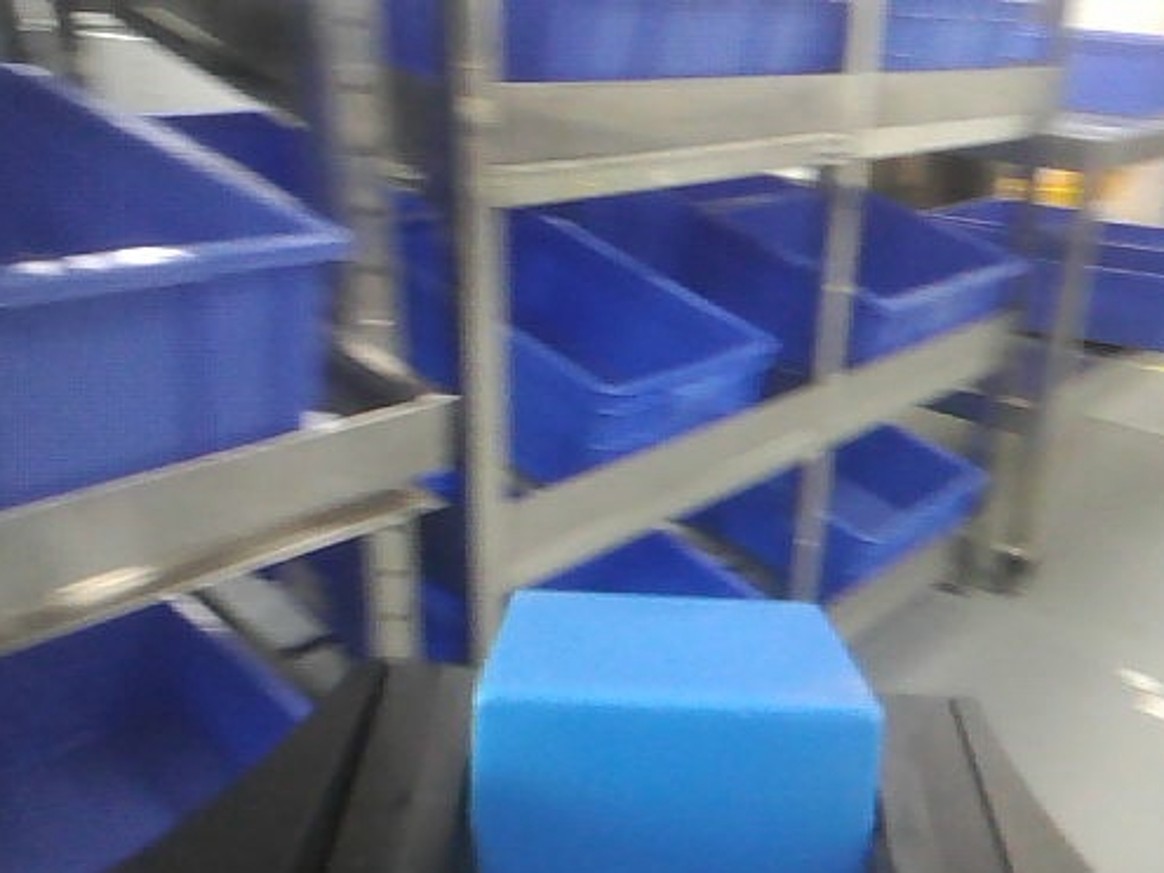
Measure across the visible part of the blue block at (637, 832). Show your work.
Actual span ~ 3.2 cm
Edge pixels: (472, 825), (869, 842)
Apparent span = sqrt((869 - 472)**2 + (842 - 825)**2) = 397 px
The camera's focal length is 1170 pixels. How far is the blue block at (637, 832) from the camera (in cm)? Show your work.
Depth = focal length * actual span / apparent span = 1170 * 3.2 / 397 = 9.4 cm
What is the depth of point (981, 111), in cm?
180.3
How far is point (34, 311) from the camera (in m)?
0.656
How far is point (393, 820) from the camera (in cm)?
8.9
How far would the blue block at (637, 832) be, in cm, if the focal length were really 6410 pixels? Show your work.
Depth = focal length * actual span / apparent span = 6410 * 3.2 / 397 = 51.7 cm
